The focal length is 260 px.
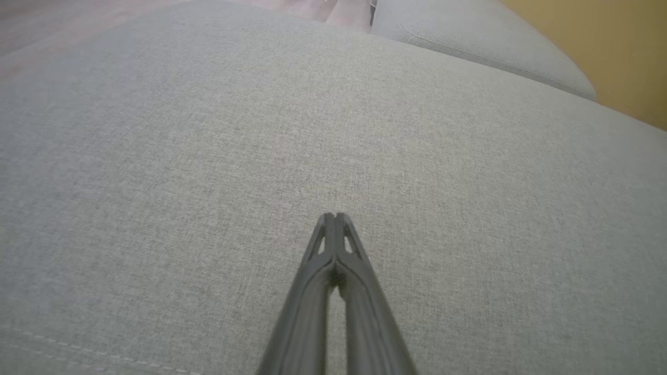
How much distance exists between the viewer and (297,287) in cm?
6.9

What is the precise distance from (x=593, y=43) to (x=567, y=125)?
0.735 metres

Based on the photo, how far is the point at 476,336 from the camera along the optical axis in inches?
5.40

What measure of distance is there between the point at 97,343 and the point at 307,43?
31.9cm

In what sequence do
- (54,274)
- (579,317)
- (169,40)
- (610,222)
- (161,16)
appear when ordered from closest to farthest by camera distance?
(54,274) < (579,317) < (610,222) < (169,40) < (161,16)

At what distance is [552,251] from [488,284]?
0.205ft

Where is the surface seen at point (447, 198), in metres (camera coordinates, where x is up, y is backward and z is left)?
(0.000, -0.179, -0.081)

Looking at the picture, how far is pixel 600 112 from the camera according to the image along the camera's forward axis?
1.141 ft

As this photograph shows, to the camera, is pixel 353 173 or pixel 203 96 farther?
pixel 203 96

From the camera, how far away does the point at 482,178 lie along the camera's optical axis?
0.196 meters

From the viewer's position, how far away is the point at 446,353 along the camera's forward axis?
13.1cm

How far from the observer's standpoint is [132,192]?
0.145m

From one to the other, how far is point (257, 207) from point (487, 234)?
0.497ft

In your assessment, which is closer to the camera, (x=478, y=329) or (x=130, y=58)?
(x=478, y=329)

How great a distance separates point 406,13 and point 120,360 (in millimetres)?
814

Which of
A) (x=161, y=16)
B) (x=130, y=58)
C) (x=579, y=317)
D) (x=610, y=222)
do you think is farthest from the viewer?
(x=161, y=16)

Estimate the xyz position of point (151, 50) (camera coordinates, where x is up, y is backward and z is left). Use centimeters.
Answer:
(14.3, -23.8, 17.5)

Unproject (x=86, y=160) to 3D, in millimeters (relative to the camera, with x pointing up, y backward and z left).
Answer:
(24, -152, 153)

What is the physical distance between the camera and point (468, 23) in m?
0.610

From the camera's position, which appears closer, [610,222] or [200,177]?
[200,177]

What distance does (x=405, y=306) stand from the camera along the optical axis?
0.453 feet

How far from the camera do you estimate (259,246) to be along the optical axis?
0.141 meters

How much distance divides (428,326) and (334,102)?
0.183 m
